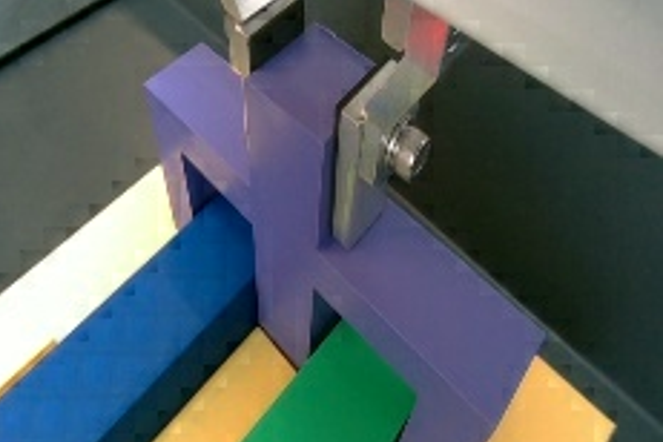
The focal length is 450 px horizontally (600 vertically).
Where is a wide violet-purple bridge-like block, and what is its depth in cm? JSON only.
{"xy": [262, 142], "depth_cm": 13.7}
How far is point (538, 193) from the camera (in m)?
0.248
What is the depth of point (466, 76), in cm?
25.5
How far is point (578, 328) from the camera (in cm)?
25.3
